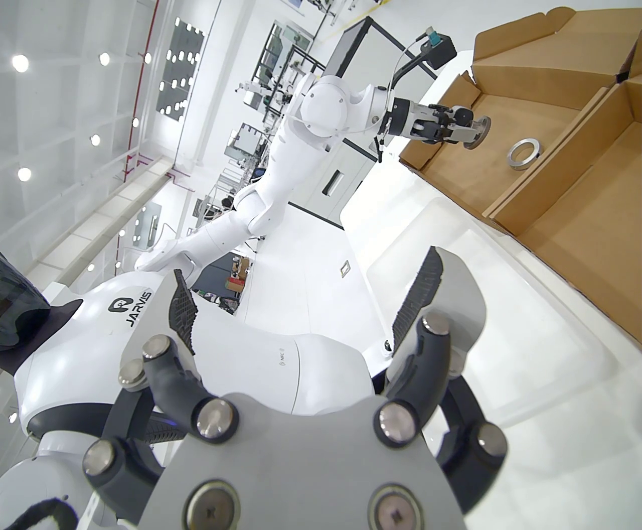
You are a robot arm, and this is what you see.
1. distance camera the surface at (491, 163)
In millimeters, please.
422 millimeters
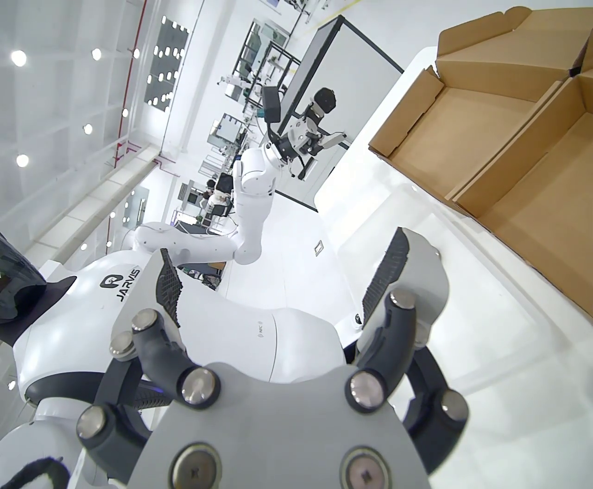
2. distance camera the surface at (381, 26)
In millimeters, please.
2497 millimeters
